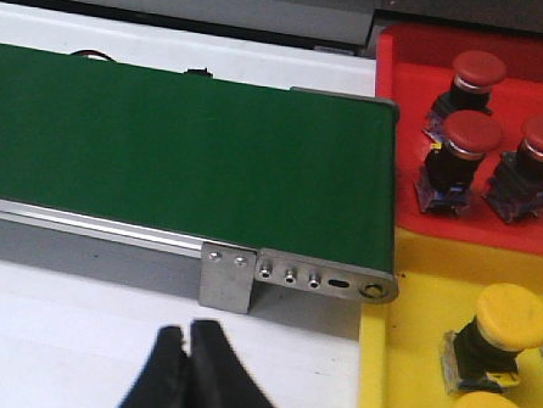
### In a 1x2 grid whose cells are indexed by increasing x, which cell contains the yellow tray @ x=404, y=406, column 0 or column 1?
column 1

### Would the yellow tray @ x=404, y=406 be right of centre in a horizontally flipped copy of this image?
no

